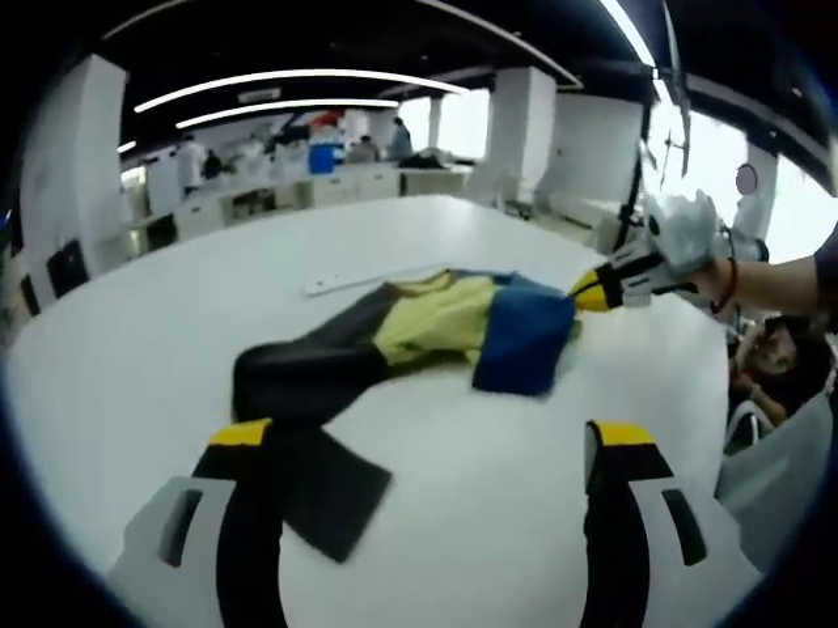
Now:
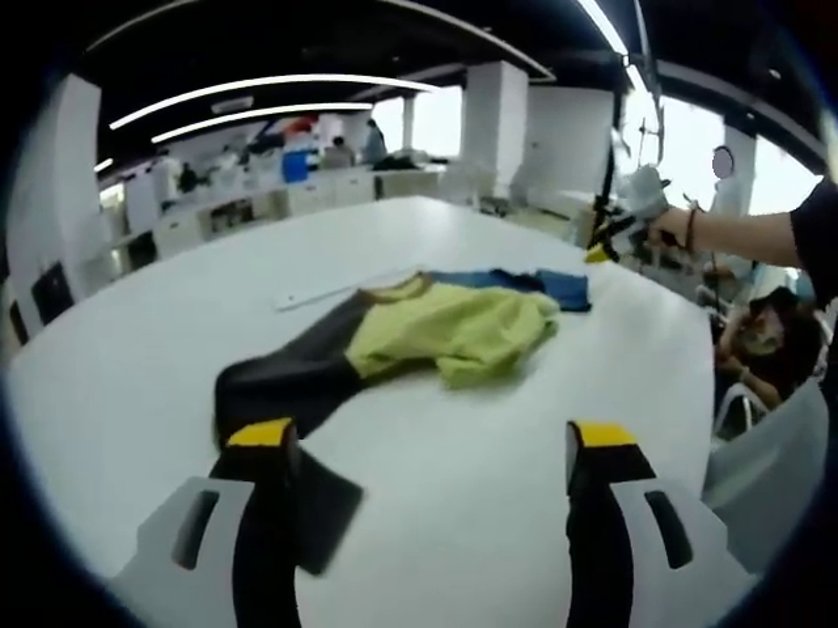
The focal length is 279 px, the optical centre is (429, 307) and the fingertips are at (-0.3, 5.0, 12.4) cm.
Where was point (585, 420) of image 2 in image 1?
[605, 421]
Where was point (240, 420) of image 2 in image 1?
[260, 402]
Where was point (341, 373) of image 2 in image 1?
[368, 360]
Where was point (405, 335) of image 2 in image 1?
[435, 326]
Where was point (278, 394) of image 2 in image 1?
[301, 378]
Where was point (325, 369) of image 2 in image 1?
[351, 356]
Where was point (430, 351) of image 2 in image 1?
[459, 343]
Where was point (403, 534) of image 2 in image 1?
[429, 520]
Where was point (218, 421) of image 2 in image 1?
[235, 403]
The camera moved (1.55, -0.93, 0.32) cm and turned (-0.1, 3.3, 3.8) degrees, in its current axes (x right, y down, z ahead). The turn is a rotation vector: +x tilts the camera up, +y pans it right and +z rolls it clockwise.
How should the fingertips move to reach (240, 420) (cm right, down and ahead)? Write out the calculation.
Same point in image 1: (260, 402)
Lens distortion: too large to triangulate
Depth ≈ 19.0 cm
Right of the camera ≈ -16.8 cm
Down from the camera ≈ 10.1 cm
Offset = (right, down, depth) - fingertips = (-16.8, 10.1, 19.0) - (-0.3, 5.0, 12.4) = (-16.5, 5.1, 6.6) cm
Between the fingers? no
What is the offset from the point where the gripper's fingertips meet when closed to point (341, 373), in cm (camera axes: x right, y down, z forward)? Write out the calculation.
Same point in image 1: (368, 360)
Lens distortion: too large to triangulate
Depth ≈ 25.5 cm
Right of the camera ≈ -8.6 cm
Down from the camera ≈ 6.4 cm
Offset = (right, down, depth) - fingertips = (-8.6, 6.4, 25.5) - (-0.3, 5.0, 12.4) = (-8.3, 1.4, 13.1) cm
Between the fingers? no
